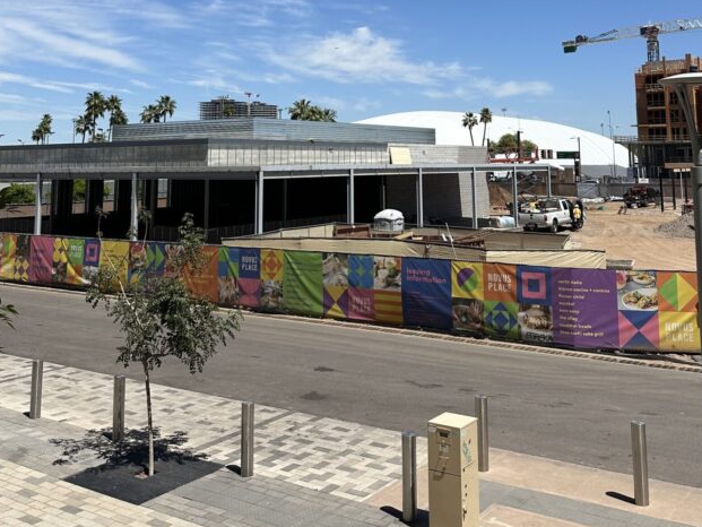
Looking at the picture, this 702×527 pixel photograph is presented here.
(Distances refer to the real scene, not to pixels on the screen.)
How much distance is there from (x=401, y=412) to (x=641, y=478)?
499 centimetres

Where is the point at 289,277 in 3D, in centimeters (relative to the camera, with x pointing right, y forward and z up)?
(-223, 2278, -52)

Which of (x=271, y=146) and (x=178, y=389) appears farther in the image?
(x=271, y=146)

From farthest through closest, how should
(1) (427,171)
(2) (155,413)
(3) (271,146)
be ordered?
1. (1) (427,171)
2. (3) (271,146)
3. (2) (155,413)

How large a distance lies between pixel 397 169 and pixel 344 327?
92.3ft

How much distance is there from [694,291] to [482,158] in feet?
153

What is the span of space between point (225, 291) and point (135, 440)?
13924 mm

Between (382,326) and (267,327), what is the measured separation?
3.87m

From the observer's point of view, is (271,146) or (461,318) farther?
(271,146)

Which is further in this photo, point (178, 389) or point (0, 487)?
point (178, 389)

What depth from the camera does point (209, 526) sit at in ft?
24.4

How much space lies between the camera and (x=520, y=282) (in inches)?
696

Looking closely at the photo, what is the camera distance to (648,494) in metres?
7.89

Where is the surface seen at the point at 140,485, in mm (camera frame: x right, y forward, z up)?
(-2917, 8680, -3083)

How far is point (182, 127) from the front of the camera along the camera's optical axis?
2176 inches

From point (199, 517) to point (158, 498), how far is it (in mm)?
890

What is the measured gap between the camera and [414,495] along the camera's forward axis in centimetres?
756

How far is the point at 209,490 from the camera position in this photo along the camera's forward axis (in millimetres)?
8516

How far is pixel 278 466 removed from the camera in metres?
9.36

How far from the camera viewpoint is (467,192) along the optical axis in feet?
197

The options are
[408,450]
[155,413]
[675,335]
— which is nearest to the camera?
[408,450]

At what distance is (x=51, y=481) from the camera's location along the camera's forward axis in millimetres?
8779

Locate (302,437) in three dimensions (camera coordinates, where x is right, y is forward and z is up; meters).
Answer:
(-0.83, 10.69, -2.98)
